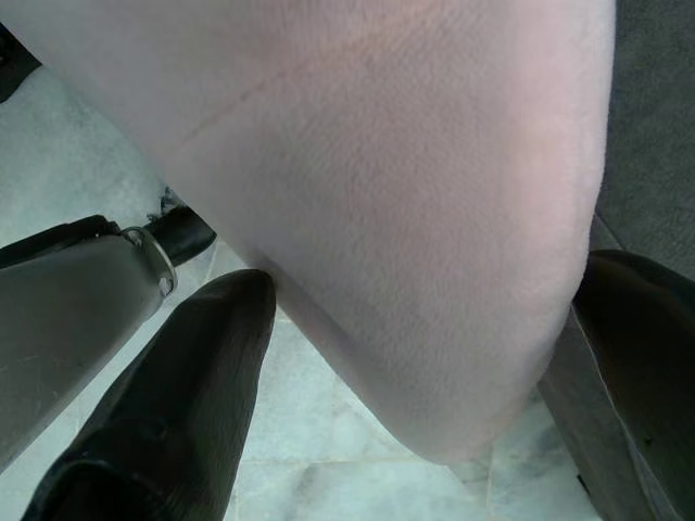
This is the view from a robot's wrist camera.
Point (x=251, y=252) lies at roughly 9.4 centimeters from the camera.
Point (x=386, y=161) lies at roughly 6.4 centimeters from the camera.
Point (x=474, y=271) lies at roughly 7.1 centimeters from the camera.
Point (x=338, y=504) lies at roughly 76.5 centimeters from the camera.
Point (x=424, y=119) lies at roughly 6.2 centimeters from the camera.
